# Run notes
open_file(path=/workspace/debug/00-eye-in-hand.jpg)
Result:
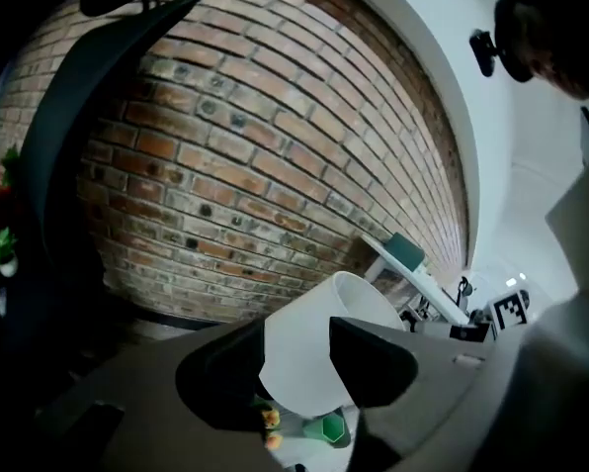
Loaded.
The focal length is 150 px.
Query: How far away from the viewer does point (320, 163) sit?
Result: 39.6 cm.
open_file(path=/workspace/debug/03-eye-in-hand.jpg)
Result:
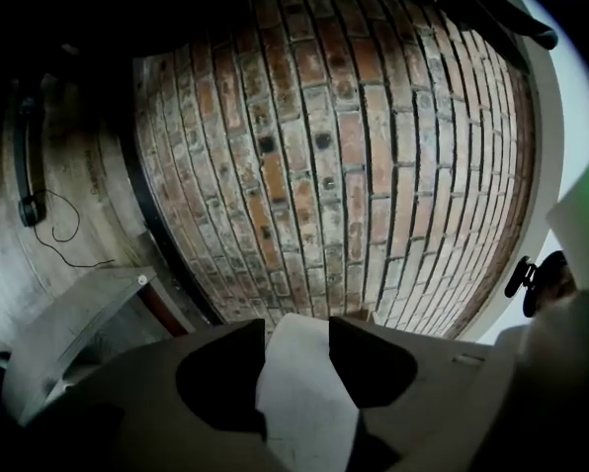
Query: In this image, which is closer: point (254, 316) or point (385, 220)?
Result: Point (385, 220).
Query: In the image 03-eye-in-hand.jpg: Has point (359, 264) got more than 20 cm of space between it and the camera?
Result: Yes.
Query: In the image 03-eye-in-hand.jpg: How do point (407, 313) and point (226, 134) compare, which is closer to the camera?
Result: Point (226, 134).
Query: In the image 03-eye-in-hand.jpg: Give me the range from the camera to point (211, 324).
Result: 61.9 cm.
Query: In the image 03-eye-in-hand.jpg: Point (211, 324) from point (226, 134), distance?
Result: 78.0 cm.
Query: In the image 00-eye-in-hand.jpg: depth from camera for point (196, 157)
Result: 30.0 cm.
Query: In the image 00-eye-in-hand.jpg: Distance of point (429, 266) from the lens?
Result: 103.4 cm.
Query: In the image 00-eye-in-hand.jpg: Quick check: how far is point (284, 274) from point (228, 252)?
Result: 22.1 cm.
